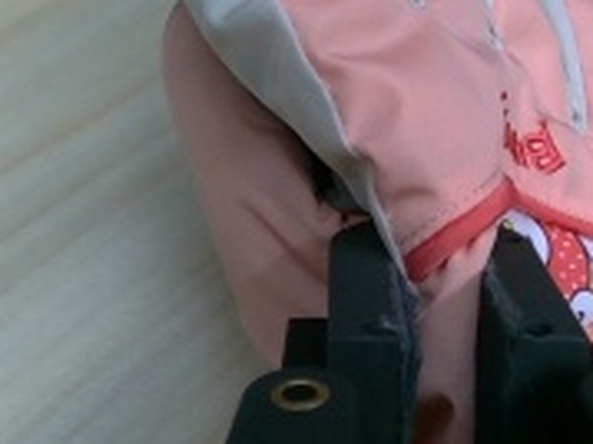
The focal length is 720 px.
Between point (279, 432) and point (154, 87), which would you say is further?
point (154, 87)

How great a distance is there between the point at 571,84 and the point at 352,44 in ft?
0.23

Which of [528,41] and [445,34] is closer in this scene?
[445,34]

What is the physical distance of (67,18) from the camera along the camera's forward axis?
0.20 meters

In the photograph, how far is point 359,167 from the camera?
0.292 feet

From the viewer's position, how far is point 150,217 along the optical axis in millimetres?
178

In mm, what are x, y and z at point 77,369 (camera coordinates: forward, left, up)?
(159, 47, -32)

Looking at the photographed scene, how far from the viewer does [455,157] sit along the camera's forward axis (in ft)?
0.30

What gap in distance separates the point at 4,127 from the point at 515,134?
0.13 metres

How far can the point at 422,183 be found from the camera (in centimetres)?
8.9

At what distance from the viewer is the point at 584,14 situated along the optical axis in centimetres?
15.8

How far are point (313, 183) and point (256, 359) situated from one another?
67 mm

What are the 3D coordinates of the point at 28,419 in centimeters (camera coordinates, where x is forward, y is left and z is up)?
(15.3, 5.5, -4.1)

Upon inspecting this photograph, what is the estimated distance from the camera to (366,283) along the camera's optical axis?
8.8 cm

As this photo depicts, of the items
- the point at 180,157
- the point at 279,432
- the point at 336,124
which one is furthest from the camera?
the point at 180,157

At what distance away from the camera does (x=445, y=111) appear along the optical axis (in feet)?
0.31

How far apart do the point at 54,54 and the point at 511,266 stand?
5.89 inches
